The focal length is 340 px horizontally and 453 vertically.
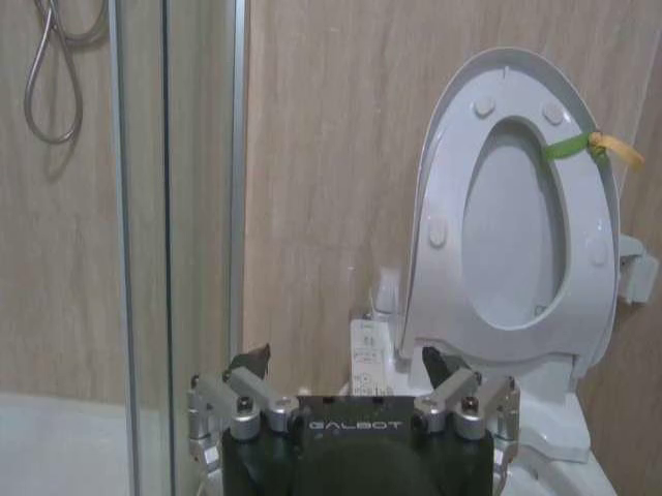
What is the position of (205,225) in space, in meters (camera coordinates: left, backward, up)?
(0.297, -0.781, 0.050)

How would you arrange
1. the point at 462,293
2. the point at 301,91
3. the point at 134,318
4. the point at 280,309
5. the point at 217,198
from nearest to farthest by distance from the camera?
the point at 134,318 → the point at 462,293 → the point at 217,198 → the point at 301,91 → the point at 280,309

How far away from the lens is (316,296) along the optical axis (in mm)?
1010

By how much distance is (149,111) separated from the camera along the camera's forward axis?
570mm

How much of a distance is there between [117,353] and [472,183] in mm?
1053

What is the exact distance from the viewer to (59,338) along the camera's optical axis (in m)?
1.009

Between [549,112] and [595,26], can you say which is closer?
[549,112]

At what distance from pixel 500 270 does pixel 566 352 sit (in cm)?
17.0

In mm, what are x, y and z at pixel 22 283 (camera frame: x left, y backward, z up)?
(901, -977, -63)

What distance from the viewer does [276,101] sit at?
0.919 metres

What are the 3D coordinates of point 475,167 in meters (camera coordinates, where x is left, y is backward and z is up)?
(-0.273, -0.650, 0.126)

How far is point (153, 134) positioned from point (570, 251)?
2.509 ft

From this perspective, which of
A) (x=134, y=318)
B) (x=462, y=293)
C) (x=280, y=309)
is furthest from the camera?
(x=280, y=309)

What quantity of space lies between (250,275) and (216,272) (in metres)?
0.146

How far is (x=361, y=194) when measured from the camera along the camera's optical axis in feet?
3.161

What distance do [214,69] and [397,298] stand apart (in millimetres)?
588

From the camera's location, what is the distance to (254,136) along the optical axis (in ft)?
3.061

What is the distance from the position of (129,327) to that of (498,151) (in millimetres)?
714

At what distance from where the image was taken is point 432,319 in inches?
25.47

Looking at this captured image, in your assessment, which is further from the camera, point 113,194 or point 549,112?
point 113,194

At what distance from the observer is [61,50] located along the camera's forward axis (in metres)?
0.881

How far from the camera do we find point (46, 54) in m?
0.882

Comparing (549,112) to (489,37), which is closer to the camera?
(549,112)
